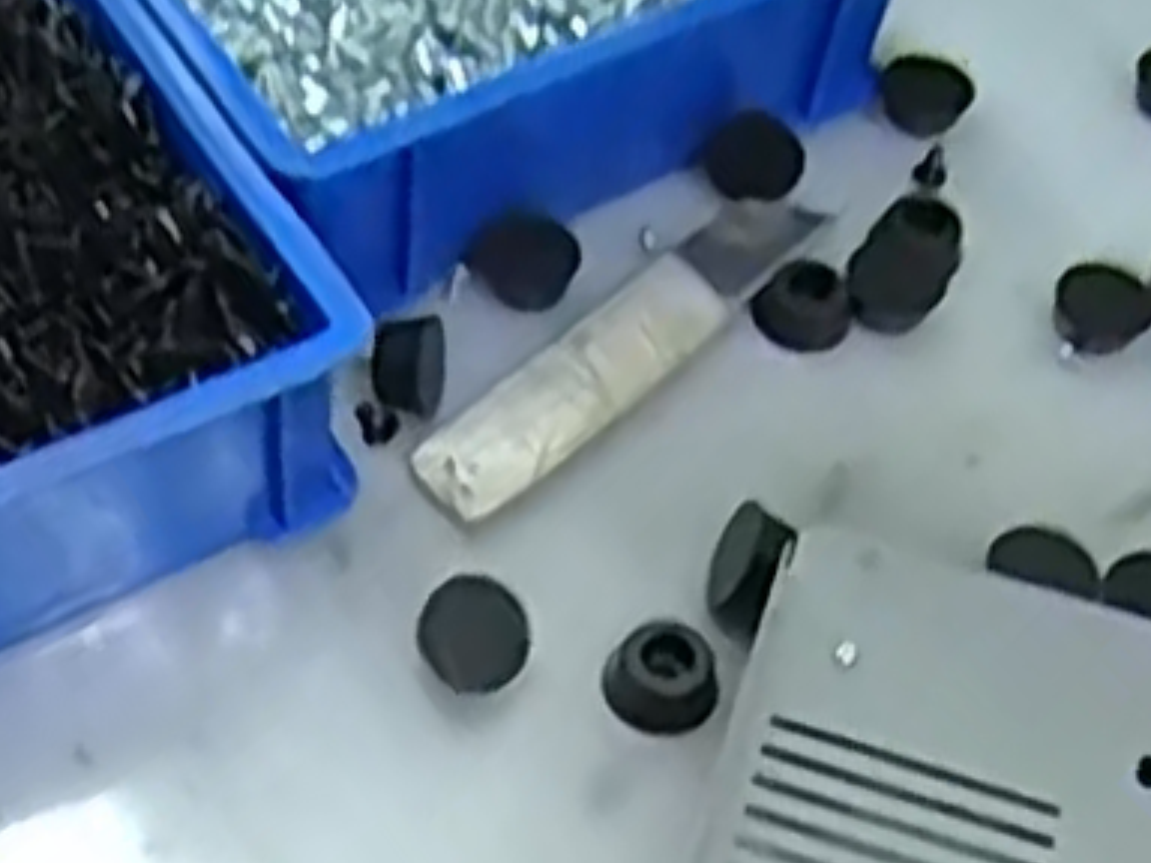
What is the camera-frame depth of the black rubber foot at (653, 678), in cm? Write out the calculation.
Edge pixels: (600, 679), (718, 679)
Real size across the view ≈ 2.5 cm
Size in pixels = 718 - 600 = 118 px
Focal length ≈ 1770 px
Depth = focal length · real size / size in pixels = 1770 · 2.5 / 118 = 37.5 cm
